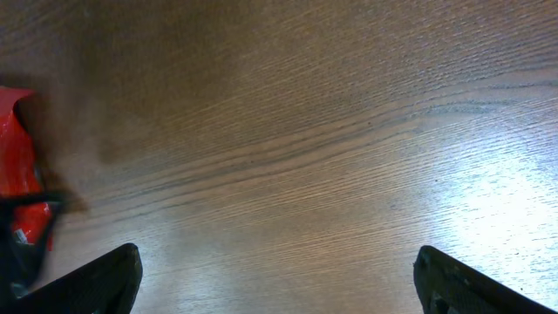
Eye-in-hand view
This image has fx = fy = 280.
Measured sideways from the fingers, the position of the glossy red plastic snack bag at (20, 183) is 23.7 centimeters to the left.
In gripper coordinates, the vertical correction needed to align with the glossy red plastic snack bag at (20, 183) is 5.9 centimeters down.
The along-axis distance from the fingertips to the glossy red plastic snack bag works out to 15.1 centimeters.
